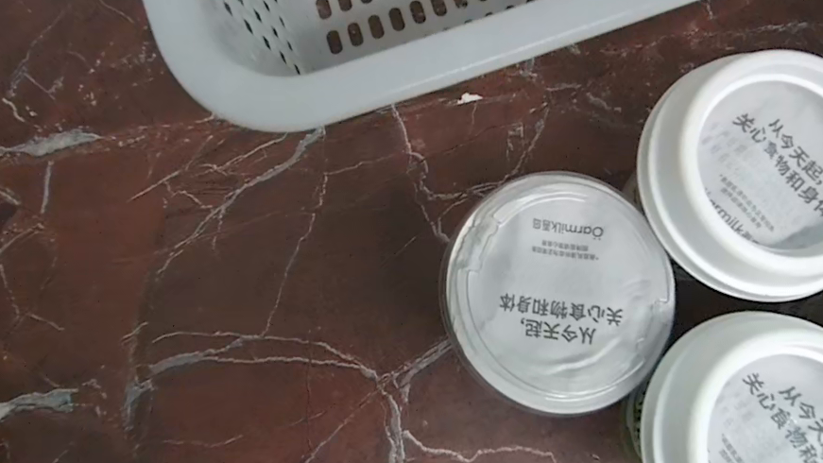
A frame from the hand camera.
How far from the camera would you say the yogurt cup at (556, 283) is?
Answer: Seen from the camera, the yogurt cup at (556, 283) lies at a depth of 0.205m.
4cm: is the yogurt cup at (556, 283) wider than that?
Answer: yes
